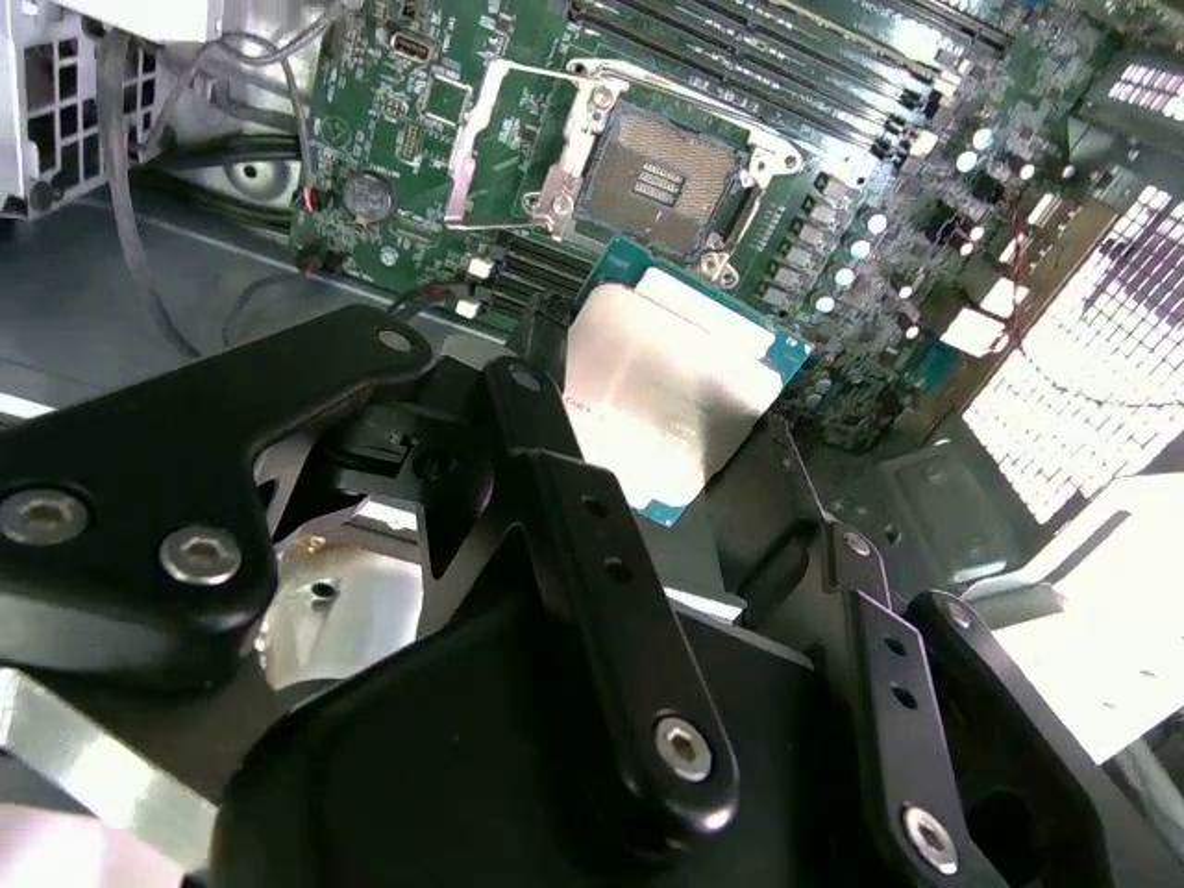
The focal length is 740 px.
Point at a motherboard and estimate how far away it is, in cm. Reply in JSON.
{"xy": [833, 158], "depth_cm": 30.2}
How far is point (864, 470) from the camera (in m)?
0.342
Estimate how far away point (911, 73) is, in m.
0.283
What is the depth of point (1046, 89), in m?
0.286
